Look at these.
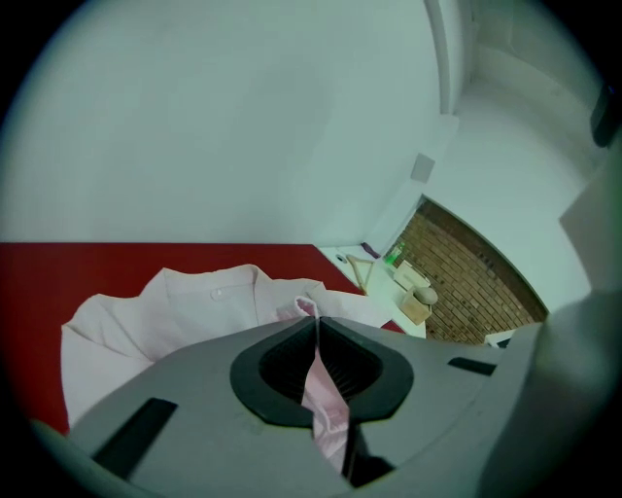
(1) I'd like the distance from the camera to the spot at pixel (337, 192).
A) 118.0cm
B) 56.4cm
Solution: B
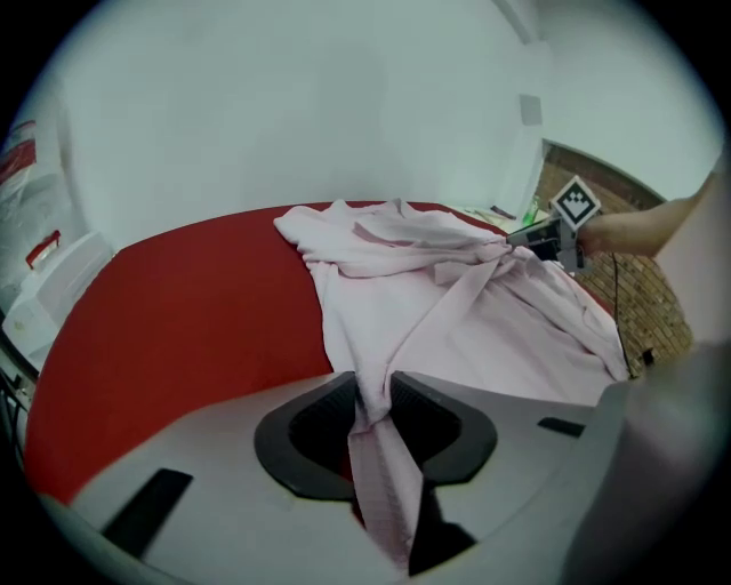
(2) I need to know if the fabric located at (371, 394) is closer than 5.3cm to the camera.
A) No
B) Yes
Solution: A
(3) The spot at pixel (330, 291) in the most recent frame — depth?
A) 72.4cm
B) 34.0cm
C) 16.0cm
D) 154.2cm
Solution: C
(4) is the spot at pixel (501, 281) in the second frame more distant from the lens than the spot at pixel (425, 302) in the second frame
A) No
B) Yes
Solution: B
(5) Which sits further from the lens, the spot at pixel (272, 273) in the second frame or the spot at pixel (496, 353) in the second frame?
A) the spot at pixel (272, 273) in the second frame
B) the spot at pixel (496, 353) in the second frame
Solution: A
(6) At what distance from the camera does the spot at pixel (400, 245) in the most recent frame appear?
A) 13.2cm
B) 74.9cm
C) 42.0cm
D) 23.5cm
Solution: D
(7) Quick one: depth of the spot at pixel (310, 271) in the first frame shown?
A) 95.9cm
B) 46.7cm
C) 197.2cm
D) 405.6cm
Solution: B
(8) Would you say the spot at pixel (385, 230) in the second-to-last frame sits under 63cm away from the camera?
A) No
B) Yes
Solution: A
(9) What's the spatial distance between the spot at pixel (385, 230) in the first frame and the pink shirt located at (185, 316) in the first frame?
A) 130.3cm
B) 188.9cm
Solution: A
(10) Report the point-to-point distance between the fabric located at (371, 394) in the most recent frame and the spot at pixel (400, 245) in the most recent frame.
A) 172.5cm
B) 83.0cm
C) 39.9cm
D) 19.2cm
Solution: D
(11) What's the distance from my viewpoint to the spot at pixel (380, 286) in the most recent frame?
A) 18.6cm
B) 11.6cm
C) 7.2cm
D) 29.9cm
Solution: A
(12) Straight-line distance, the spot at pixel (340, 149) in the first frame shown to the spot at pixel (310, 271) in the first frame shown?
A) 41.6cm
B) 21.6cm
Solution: A
